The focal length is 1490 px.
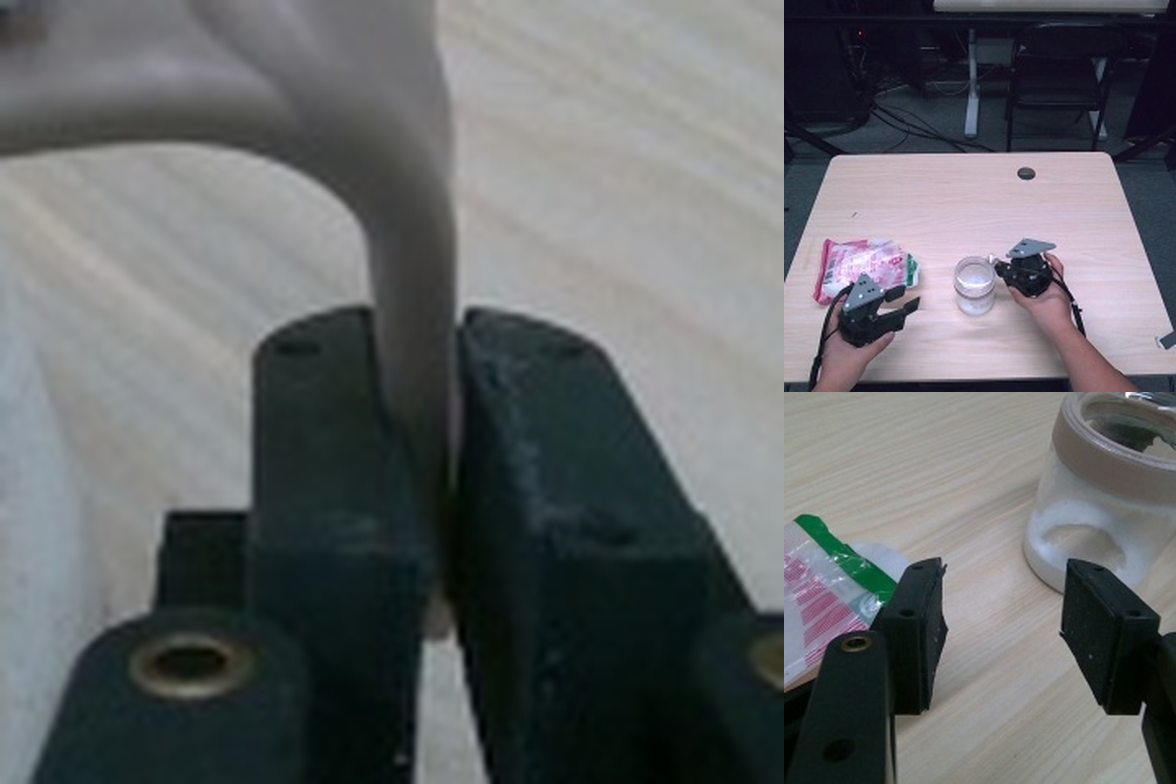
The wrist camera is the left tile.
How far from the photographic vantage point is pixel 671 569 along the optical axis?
7.6 cm

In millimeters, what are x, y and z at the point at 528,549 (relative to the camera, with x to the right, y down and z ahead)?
(7, 8, 78)

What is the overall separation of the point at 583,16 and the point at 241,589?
0.400 feet

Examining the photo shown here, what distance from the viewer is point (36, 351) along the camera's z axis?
158 millimetres

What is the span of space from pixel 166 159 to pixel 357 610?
106 millimetres

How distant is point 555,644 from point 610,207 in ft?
0.333

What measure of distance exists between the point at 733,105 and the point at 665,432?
4.7 cm

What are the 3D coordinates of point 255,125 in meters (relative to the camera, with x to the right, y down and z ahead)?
(-0.007, -0.013, 0.074)

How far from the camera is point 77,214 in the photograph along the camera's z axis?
0.168m

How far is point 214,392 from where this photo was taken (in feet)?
0.512

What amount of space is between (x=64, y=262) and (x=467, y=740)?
73 mm

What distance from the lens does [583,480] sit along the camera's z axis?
8.2 centimetres

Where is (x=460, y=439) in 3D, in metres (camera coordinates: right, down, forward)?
(0.004, 0.003, 0.096)

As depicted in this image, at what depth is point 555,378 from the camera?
0.312ft

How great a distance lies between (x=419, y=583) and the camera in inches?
3.04

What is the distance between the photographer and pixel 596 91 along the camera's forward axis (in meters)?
0.179

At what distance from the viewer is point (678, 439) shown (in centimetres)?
15.5

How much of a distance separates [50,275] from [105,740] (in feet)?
0.347
